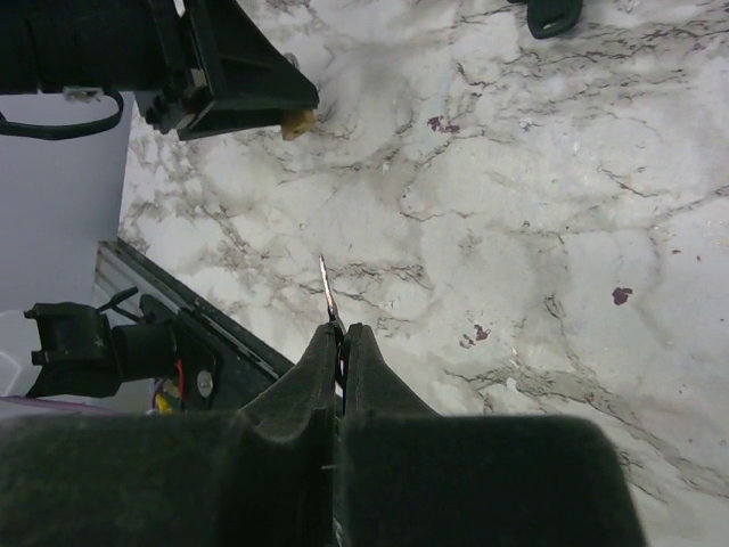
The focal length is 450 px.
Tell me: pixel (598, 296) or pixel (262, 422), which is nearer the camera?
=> Pixel (262, 422).
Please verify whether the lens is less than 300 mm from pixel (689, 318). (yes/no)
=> Yes.
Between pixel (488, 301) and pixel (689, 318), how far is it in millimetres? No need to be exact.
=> Roughly 98 mm.
